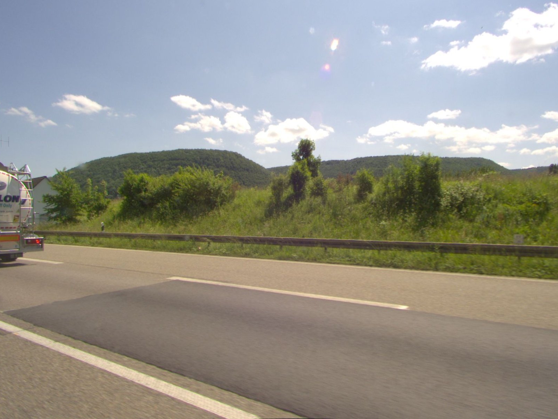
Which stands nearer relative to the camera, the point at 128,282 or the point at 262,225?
the point at 128,282

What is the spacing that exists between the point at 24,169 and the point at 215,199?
429 inches

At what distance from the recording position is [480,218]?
13.4 m

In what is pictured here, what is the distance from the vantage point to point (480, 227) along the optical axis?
13.0 meters

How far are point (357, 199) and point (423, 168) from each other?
13.0 ft

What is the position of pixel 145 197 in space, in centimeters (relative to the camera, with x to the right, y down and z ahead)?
(-1057, -91, 2763)

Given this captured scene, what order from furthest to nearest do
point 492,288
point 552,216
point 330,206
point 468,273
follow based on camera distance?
point 330,206, point 552,216, point 468,273, point 492,288

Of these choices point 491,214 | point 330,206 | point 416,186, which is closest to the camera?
point 491,214

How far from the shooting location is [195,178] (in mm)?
24919

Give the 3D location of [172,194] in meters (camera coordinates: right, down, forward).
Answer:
(-7.98, -1.10, 26.00)

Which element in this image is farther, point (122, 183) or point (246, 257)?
point (122, 183)

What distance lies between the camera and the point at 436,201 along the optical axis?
14850 mm

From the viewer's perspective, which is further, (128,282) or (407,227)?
(407,227)

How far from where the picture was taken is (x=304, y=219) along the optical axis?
17.7 meters

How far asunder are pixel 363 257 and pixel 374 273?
1835mm

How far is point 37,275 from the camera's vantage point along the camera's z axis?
958 cm

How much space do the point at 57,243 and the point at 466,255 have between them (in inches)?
891

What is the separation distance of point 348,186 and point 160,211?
15052 millimetres

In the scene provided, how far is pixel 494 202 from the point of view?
541 inches

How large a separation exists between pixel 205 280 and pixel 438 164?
38.2ft

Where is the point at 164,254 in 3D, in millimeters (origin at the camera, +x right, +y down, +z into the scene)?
(-5098, 1900, 15407)

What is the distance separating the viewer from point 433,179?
15.3 m

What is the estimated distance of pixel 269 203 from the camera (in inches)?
816
